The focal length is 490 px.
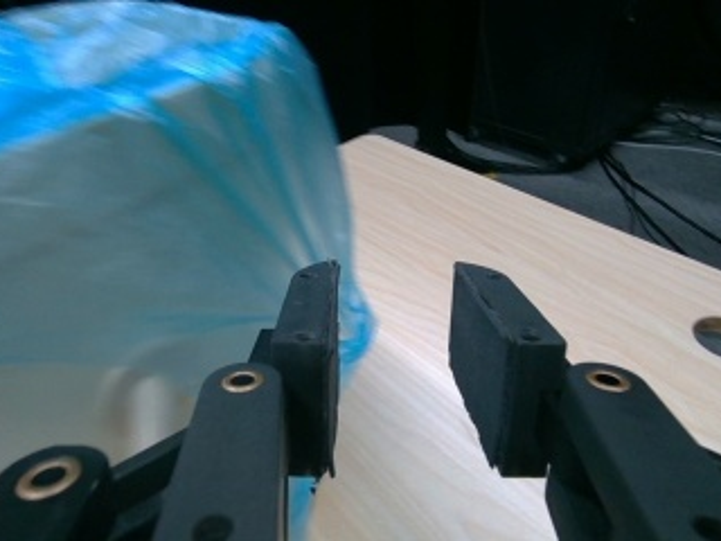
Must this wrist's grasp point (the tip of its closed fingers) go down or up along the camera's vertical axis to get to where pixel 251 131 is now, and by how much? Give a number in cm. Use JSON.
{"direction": "up", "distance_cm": 4.7}

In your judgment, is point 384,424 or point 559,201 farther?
point 559,201

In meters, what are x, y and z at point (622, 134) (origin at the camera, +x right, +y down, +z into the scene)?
(1.020, -0.530, 1.909)

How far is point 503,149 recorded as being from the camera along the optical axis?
1.887 meters

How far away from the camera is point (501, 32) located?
160.5 cm

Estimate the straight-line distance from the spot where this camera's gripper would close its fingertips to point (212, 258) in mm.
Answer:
60

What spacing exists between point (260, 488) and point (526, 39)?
179.2 cm

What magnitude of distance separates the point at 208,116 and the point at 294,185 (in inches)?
1.64

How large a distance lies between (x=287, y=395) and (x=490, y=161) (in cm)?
190.7

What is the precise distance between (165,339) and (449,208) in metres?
0.491

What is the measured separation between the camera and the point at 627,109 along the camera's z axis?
180.0 centimetres

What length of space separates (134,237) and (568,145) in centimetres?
184.6

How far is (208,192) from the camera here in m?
0.130

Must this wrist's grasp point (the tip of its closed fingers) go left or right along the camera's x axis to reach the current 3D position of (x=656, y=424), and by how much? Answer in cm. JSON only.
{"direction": "right", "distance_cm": 3.0}

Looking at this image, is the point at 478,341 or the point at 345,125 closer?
the point at 478,341

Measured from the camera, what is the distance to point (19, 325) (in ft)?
0.373

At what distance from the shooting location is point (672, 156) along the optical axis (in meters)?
1.823

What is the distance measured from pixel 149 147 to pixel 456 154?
188.9cm

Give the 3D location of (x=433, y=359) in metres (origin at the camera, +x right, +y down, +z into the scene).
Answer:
(0.063, 0.077, 0.422)

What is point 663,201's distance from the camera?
1616mm

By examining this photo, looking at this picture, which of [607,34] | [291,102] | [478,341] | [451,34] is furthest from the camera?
[451,34]

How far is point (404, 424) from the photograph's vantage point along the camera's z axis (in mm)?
375

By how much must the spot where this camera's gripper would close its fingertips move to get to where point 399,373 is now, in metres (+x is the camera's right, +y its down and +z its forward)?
(0.026, 0.078, 0.302)

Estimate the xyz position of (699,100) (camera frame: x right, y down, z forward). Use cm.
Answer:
(136.6, -68.6, 198.2)

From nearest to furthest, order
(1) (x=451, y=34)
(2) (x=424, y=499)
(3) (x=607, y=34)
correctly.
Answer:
(2) (x=424, y=499) → (3) (x=607, y=34) → (1) (x=451, y=34)

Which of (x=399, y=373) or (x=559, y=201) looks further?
(x=559, y=201)

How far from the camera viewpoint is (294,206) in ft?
0.527
